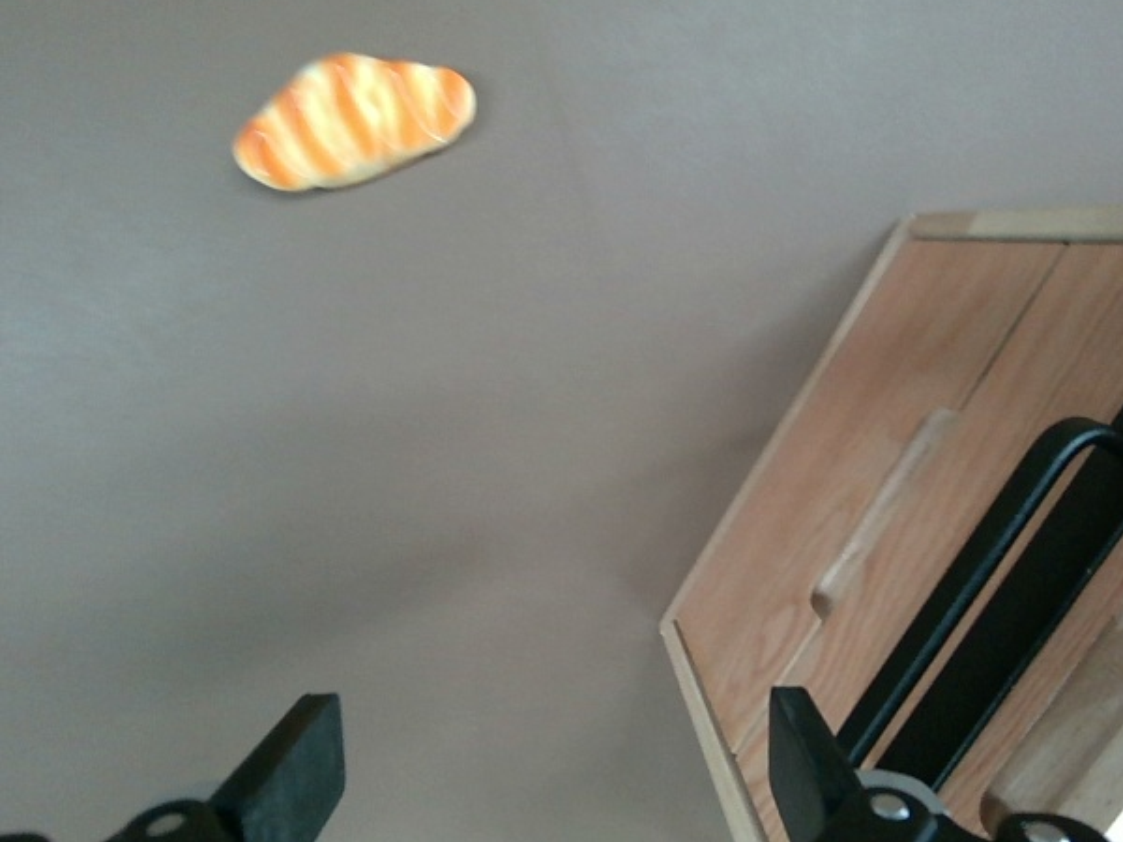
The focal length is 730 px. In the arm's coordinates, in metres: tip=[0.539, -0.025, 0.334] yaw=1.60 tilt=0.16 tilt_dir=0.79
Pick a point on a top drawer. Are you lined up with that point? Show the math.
Top drawer: at (976, 536)
Where the gripper would land: (526, 383)
Offset right in the image: about 0.152 m
Offset up in the image: about -0.011 m
Image right, in the arm's axes = (cos(yaw), sin(yaw)) = (cos(1.60), sin(1.60)) = (-0.029, 1.000)
Image up, in the arm's axes = (-sin(yaw), cos(yaw)) = (-1.000, -0.029)
Move = offset right * image right + offset up * image up = 0.152 * (-0.029, 1.000) + (-0.011) * (-1.000, -0.029) = (0.007, 0.152) m
New position = tip + move = (0.539, -0.025) + (0.007, 0.152) = (0.546, 0.127) m
Length of the move = sqrt(0.007^2 + 0.152^2) = 0.152 m
Lined up (within 0.02 m)? 0.152 >= 0.02, so no
